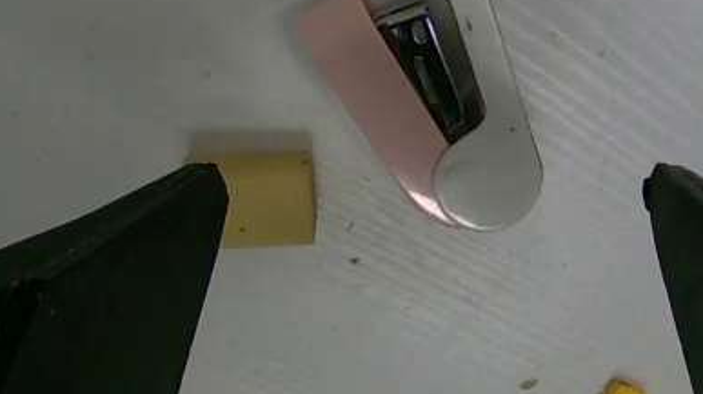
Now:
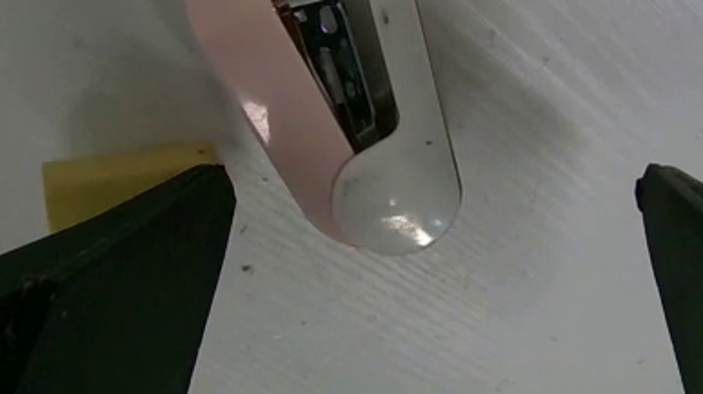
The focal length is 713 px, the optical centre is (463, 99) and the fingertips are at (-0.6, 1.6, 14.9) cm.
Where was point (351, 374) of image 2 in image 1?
[452, 353]
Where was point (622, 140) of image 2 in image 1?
[676, 120]
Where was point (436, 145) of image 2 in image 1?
[518, 131]
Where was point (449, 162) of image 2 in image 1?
[530, 145]
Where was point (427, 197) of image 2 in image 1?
[514, 177]
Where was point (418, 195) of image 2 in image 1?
[506, 176]
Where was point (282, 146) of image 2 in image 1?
[385, 143]
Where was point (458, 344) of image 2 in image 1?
[545, 318]
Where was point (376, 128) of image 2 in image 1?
[466, 122]
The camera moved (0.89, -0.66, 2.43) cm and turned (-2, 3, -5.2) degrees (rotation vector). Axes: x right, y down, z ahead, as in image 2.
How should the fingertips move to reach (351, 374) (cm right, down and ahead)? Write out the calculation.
Match in image 1: (452, 353)
Lens distortion: small
Without the rotation = (452, 353) rotated by (2, -3, 5.2) degrees = (393, 322)
Parallax in y = 322 - 374 = -52 px
Pixels from centre = 322 - 99 = 223 px
Depth = (focal length × move down - pixels from centre × move ahead) / parallax = (713 × (-0.66) - 223 × 2.43) / (-52) = (-470.58 - 541.89) / (-52) = -1012.47 / (-52) = 19.5 cm
Right of the camera = (x - centre x) × depth / focal length = (351 - 463) × 19.5 / 713 = -3.1 cm
Down from the camera = (y - centre y) × depth / focal length = (374 - 99) × 19.5 / 713 = 7.5 cm
Offset = (right, down, depth) - fingertips = (-3.1, 7.5, 19.5) - (-0.6, 1.6, 14.9) = (-2.5, 5.9, 4.6) cm
If I closed now, would that point be between the fingertips? no
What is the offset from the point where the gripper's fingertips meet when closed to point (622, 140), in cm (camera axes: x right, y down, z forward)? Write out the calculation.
Match in image 1: (676, 120)
Lens distortion: small
Without the rotation = (676, 120) rotated by (2, -3, 5.2) degrees = (634, 112)
Parallax in y = 112 - 140 = -28 px
Pixels from centre = 112 - 99 = 13 px
Depth = (focal length × move down - pixels from centre × move ahead) / parallax = (713 × (-0.66) - 13 × 2.43) / (-28) = (-470.58 - 31.59) / (-28) = -502.17 / (-28) = 17.9 cm
Right of the camera = (x - centre x) × depth / focal length = (622 - 463) × 17.9 / 713 = 4.0 cm
Down from the camera = (y - centre y) × depth / focal length = (140 - 99) × 17.9 / 713 = 1.0 cm
Offset = (right, down, depth) - fingertips = (4.0, 1.0, 17.9) - (-0.6, 1.6, 14.9) = (4.6, -0.6, 3.0) cm
If I closed now, would that point be between the fingertips? no
